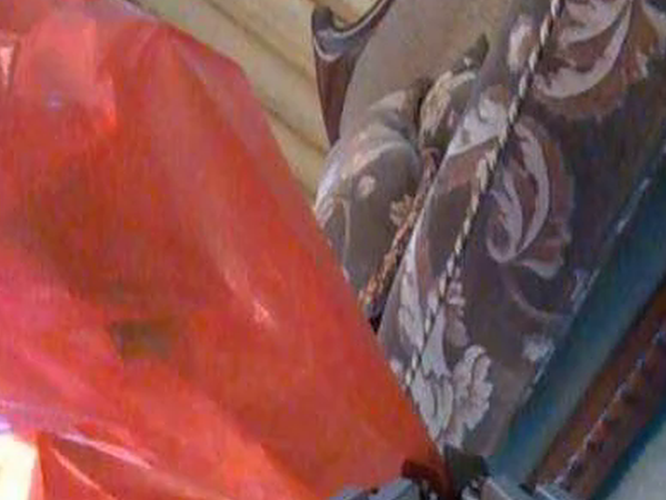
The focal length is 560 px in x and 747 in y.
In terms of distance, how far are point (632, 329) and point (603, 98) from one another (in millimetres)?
288

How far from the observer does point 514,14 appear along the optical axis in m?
0.65

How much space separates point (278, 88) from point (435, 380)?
1.84 meters

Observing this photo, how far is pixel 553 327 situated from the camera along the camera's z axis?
2.216ft

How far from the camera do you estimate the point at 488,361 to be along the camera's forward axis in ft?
2.37

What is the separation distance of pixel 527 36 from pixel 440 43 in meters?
0.89

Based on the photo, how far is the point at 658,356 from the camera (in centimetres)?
72.6

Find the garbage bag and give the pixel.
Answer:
(72,296)

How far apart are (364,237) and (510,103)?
0.34m

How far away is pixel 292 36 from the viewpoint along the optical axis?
236.1 cm

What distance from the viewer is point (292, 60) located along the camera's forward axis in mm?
2393

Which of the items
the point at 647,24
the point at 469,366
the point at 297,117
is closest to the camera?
the point at 647,24

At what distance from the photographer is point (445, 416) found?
76.6 cm

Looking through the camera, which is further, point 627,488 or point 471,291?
point 627,488

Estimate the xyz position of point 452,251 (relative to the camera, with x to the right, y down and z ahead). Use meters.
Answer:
(0.158, 0.002, 0.717)

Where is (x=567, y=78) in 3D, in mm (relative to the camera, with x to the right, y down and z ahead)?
(261, -143, 597)

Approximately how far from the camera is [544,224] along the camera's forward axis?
645mm

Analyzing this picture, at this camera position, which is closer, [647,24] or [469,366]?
[647,24]
